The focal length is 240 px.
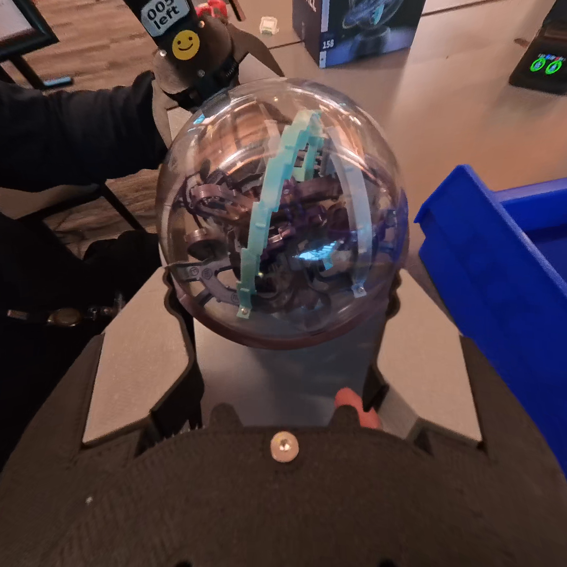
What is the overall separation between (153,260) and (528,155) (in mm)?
585

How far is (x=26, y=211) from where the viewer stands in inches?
15.58

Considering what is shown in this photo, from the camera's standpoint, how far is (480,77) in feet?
1.198

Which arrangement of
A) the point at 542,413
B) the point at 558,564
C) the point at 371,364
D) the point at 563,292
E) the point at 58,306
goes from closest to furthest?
the point at 558,564 < the point at 371,364 < the point at 563,292 < the point at 542,413 < the point at 58,306

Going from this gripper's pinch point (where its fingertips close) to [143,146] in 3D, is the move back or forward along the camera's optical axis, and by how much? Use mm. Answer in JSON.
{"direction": "forward", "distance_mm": 168}

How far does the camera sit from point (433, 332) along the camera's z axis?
0.275ft

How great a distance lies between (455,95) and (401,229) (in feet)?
1.275

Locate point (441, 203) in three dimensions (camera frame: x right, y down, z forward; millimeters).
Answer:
(121, -61, 182)

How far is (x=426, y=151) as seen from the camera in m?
0.303

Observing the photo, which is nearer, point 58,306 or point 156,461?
point 156,461

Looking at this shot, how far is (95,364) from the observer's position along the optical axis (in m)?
0.071

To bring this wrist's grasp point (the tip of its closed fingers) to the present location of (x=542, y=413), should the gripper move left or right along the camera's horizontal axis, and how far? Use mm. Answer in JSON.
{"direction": "right", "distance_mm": 153}

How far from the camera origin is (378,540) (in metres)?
0.038

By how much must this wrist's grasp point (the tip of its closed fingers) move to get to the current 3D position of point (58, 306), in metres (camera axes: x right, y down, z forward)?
(-0.276, 0.042, 0.139)

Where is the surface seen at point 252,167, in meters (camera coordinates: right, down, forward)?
(-0.014, -0.053, 0.108)

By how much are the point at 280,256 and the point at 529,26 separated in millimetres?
692

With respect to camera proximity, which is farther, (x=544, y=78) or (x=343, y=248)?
(x=544, y=78)

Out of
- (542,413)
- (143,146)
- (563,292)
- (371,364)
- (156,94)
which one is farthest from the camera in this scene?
(143,146)

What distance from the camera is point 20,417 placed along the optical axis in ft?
0.828

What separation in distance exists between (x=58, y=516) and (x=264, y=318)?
8.7 cm

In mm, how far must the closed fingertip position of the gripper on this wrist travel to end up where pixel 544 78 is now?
481

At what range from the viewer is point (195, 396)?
0.072 meters

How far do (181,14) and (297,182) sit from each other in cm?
22.2

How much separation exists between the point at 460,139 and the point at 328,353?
1.082 feet

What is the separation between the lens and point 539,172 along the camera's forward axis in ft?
0.902

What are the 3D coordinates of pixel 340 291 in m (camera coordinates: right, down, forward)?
(0.029, 0.004, 0.119)

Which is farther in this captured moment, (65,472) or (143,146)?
(143,146)
